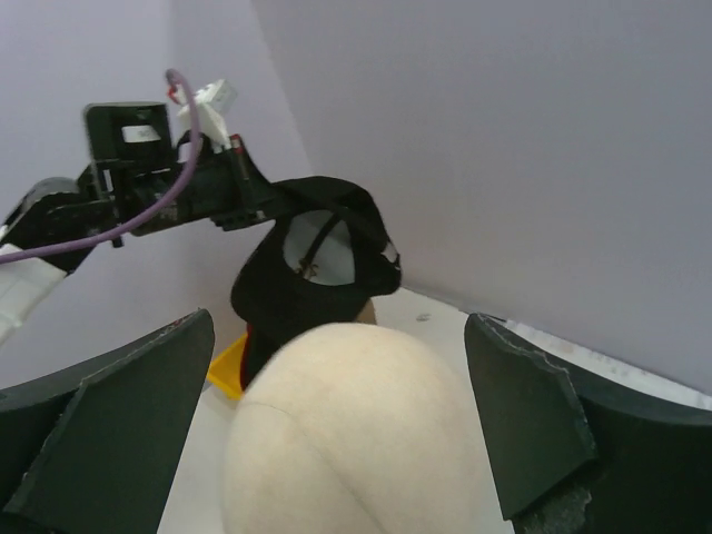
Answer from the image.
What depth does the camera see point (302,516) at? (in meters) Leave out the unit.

0.207

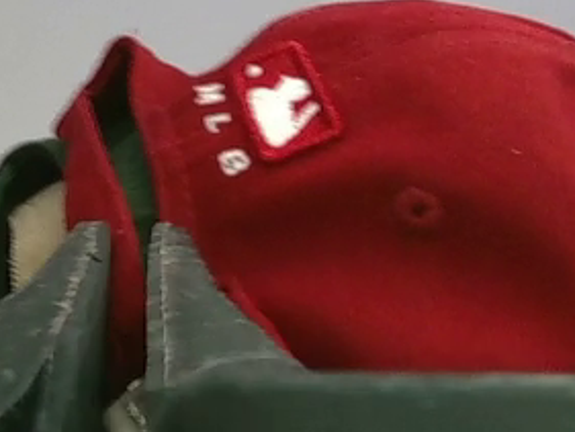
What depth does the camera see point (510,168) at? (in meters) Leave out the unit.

0.168

